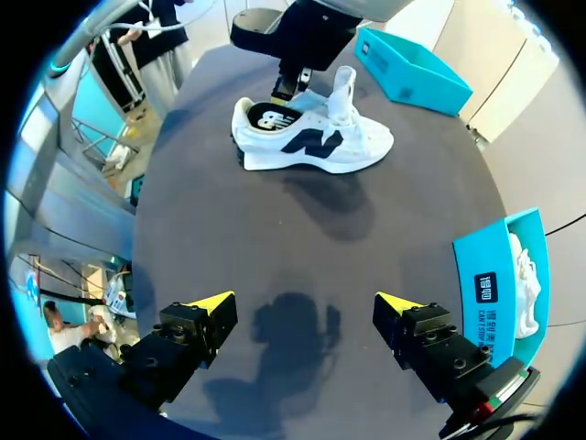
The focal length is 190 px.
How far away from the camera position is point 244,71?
0.445 metres

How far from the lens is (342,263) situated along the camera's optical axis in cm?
29.0

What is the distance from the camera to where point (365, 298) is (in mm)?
275

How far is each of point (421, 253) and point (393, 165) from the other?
0.600 feet

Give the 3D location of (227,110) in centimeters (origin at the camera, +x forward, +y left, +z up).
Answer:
(38.0, 18.9, 27.9)

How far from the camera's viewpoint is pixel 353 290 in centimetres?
27.9

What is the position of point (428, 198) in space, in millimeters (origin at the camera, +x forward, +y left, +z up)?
(335, -250, 56)

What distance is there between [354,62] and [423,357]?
78.7 cm

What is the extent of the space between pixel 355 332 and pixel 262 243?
20.2 centimetres

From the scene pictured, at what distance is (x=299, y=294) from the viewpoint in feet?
0.897

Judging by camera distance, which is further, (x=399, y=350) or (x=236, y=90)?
(x=236, y=90)

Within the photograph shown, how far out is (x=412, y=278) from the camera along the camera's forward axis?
0.943ft

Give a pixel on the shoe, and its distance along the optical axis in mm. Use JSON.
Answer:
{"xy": [316, 139], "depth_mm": 277}

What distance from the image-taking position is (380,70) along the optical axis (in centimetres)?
41.2

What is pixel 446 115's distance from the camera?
0.445 m

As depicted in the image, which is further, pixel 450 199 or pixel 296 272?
pixel 450 199

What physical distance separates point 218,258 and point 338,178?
24.6 cm

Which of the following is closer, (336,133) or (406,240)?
(336,133)
